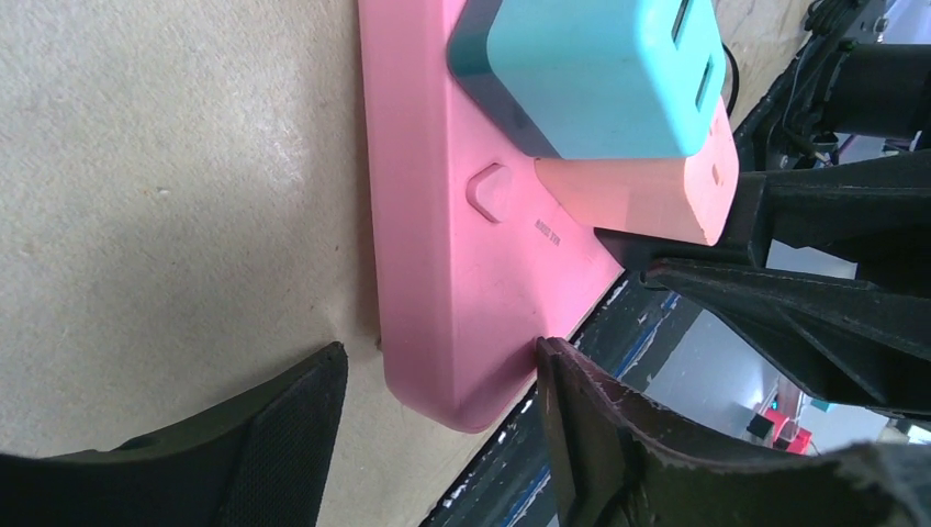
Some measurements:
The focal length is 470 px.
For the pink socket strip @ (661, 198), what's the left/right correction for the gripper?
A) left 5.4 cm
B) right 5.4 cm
B
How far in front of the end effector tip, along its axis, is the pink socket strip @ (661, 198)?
0.9 cm.
